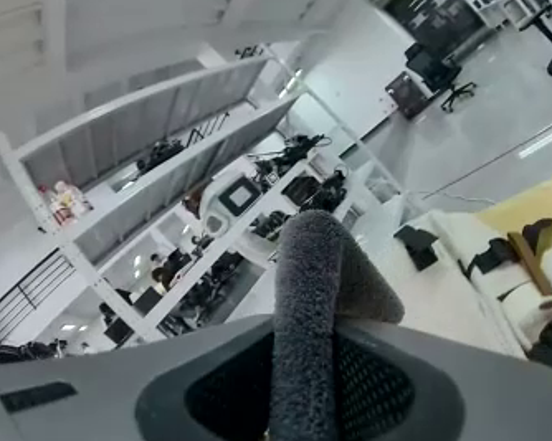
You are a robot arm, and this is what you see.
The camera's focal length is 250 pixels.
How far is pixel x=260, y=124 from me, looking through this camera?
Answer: 5.7 ft
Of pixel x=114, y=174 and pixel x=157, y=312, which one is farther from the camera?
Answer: Pixel x=114, y=174
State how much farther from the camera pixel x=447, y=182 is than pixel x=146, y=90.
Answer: 2.3 ft
